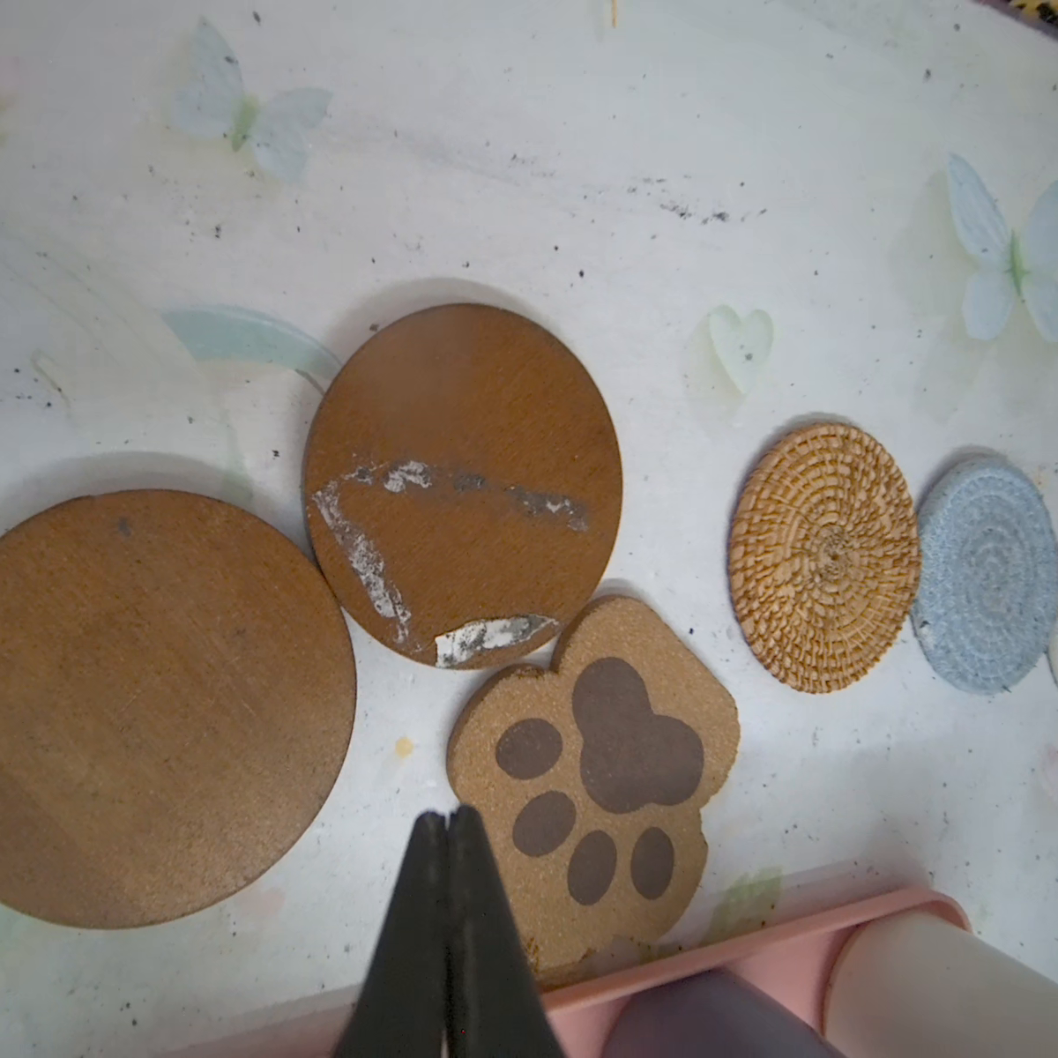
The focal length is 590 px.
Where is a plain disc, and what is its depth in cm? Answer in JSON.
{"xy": [130, 705], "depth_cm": 15.9}
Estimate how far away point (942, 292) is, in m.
0.283
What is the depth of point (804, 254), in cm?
25.2
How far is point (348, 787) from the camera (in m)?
0.190
